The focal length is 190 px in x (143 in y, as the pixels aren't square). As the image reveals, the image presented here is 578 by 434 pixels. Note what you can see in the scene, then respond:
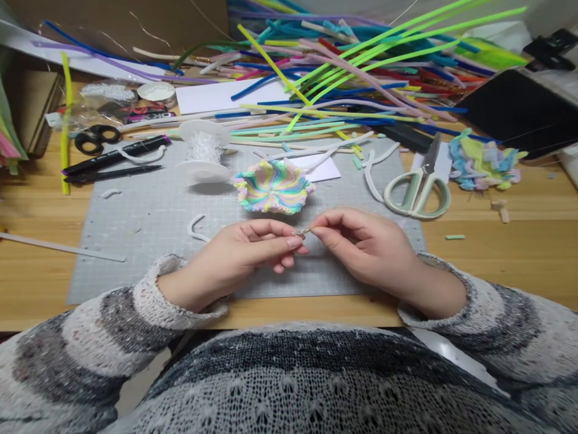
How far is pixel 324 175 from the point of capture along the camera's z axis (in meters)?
0.284

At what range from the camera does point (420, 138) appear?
0.309 metres

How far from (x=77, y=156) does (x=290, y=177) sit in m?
0.312

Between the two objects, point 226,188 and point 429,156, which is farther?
point 429,156

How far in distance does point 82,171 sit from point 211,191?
0.596ft

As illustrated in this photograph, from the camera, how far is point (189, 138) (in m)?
0.233

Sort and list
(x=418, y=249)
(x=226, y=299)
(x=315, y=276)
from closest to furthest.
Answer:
1. (x=226, y=299)
2. (x=315, y=276)
3. (x=418, y=249)

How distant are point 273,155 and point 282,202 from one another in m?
0.100

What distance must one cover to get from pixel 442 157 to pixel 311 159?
205 mm

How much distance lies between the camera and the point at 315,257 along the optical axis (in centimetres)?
25.1

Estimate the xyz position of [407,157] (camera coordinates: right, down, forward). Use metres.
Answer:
(0.181, -0.123, 0.320)

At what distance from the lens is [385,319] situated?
23.9 cm

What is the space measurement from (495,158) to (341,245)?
301mm

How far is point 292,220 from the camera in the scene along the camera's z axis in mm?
262

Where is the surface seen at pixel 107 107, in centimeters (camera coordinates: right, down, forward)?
(-27.6, -22.0, 26.6)

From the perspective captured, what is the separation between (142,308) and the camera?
143 mm

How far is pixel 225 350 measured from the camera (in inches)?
6.04

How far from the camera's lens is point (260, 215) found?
0.259m

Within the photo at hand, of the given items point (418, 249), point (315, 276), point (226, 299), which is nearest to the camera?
point (226, 299)

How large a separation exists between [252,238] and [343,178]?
0.182 metres

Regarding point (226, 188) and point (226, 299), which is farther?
point (226, 188)

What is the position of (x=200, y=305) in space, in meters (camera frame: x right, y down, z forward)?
(-0.083, 0.109, 0.170)
